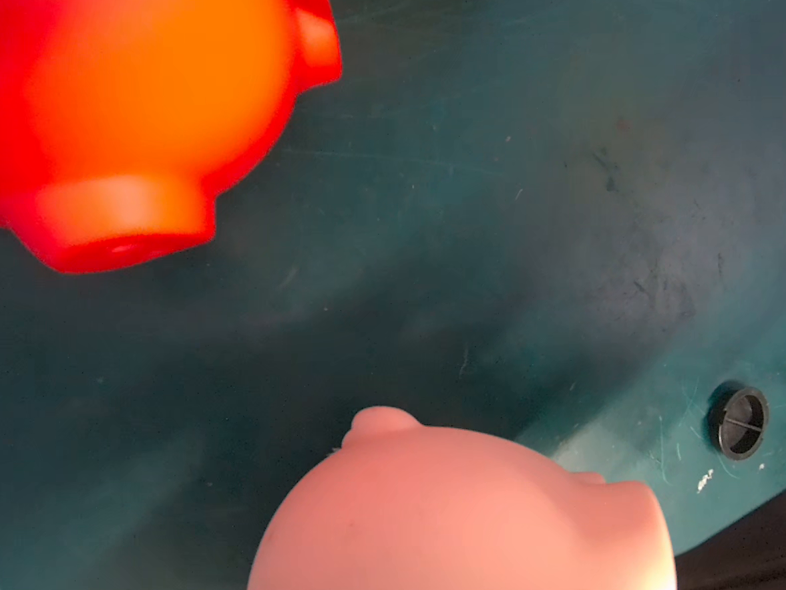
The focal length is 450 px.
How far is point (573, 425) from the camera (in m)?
0.190
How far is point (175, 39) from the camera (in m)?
0.066
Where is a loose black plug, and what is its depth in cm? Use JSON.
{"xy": [739, 423], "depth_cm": 21.9}
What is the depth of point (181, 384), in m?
0.135
